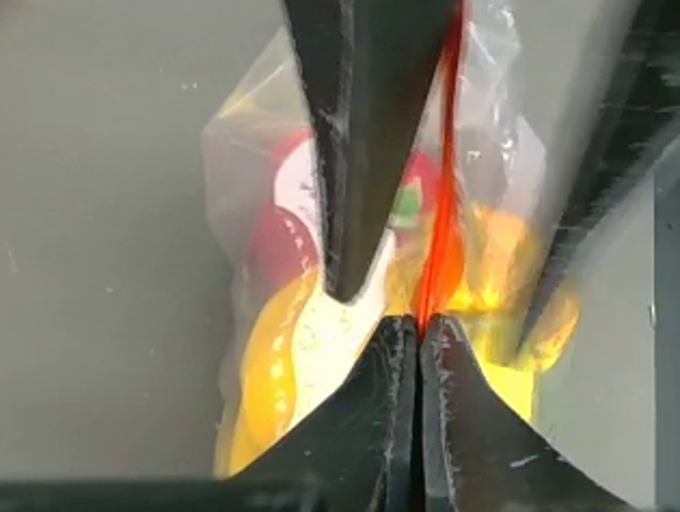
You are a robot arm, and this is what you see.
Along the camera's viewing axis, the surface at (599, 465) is 371 mm out.
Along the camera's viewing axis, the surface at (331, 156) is 148 mm out.
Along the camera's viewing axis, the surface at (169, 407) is 373 mm out.
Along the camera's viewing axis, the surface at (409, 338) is 133 mm out.
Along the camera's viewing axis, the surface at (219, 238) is 400 mm out.
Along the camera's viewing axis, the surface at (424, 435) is 95 mm out.
